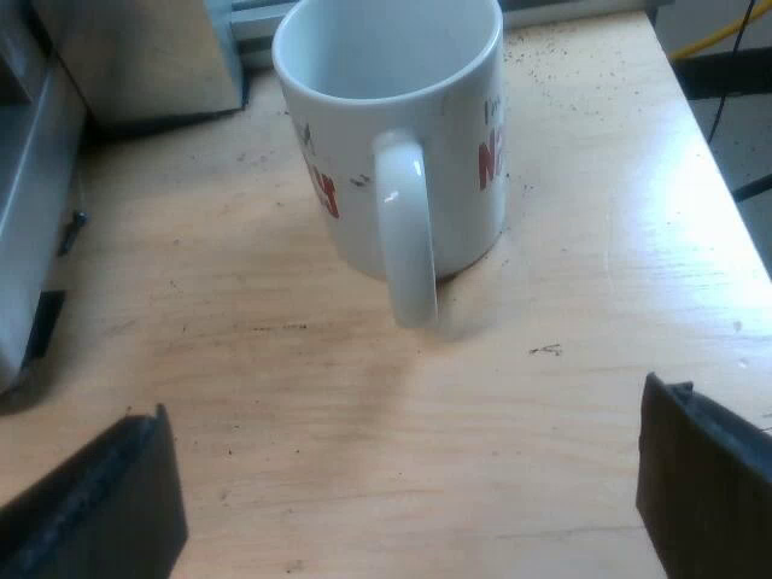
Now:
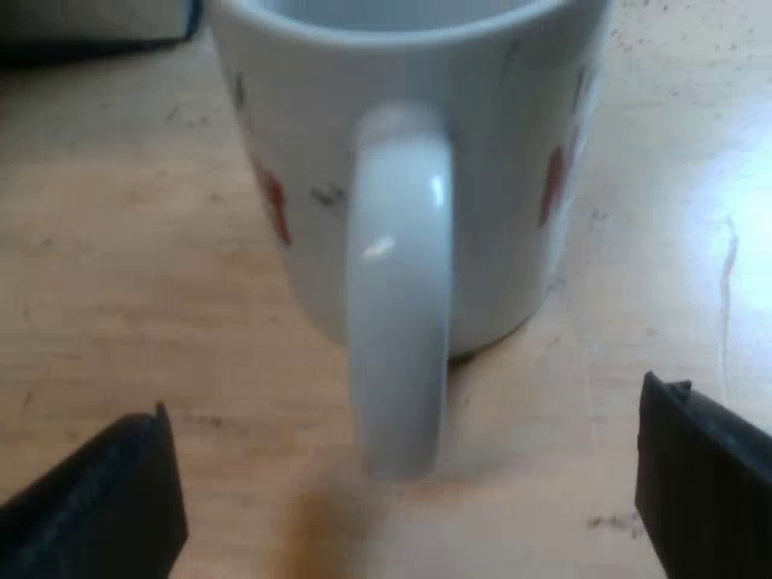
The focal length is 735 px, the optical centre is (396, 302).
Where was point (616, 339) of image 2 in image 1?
[542, 257]
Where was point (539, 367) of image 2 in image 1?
[496, 277]
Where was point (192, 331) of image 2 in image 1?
[279, 281]
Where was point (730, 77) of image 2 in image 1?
[609, 94]
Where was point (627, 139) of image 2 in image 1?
[544, 140]
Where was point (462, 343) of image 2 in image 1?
[446, 266]
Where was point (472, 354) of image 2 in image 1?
[454, 273]
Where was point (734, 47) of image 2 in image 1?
[612, 74]
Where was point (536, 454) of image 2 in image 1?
[497, 323]
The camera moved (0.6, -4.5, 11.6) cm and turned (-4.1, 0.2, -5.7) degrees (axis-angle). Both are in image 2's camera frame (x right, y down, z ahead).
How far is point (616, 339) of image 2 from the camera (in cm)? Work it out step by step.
Match in image 1: (542, 257)
Lens distortion: small
With the camera's turn undone = (542, 257) rotated by (4.1, -0.2, 5.7) degrees = (547, 219)
Shift in y = 219 - 339 = -120 px
Pixels from centre = 219 - 302 = -83 px
Depth = (focal length × move down - pixels from centre × move ahead) / shift = (735 × (-4.5) - (-83) × 11.6) / (-120) = (-3307.5 - (-962.8)) / (-120) = -2344.7 / (-120) = 19.5 cm
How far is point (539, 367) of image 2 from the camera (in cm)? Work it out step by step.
Match in image 1: (496, 277)
Lens distortion: small
With the camera's turn undone = (496, 277) rotated by (4.1, -0.2, 5.7) degrees = (498, 234)
Shift in y = 234 - 367 = -133 px
Pixels from centre = 234 - 302 = -68 px
Depth = (focal length × move down - pixels from centre × move ahead) / shift = (735 × (-4.5) - (-68) × 11.6) / (-133) = (-3307.5 - (-788.8)) / (-133) = -2518.7 / (-133) = 18.9 cm
